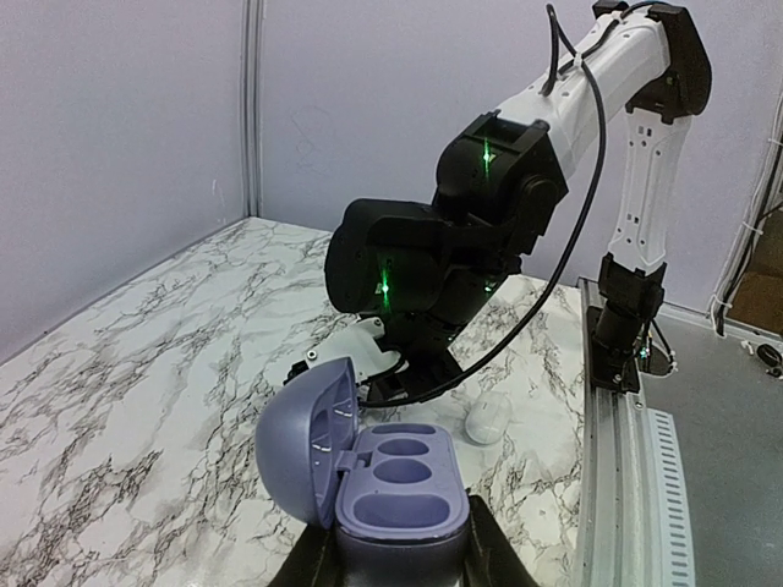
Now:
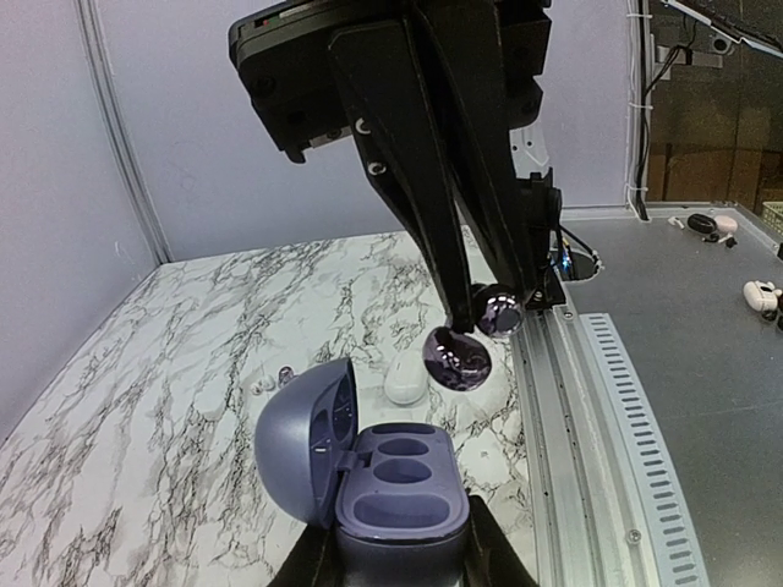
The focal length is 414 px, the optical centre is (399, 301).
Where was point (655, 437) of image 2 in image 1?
[686, 541]
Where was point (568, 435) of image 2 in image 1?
[615, 517]
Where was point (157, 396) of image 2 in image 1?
[224, 351]
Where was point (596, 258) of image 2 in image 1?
[672, 359]
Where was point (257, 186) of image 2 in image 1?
[373, 176]
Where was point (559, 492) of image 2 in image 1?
[597, 566]
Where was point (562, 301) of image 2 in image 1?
[635, 390]
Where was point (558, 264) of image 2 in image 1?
[638, 353]
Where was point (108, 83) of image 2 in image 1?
[256, 25]
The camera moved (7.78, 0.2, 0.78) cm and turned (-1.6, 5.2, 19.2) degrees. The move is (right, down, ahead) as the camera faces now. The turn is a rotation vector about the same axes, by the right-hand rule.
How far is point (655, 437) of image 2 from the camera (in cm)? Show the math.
Match in image 1: (686, 541)
Lens distortion: too large to triangulate
Depth ≈ 30.3 cm
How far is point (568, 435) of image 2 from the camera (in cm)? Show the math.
Match in image 1: (615, 517)
Lens distortion: too large to triangulate
Depth ≈ 32.6 cm
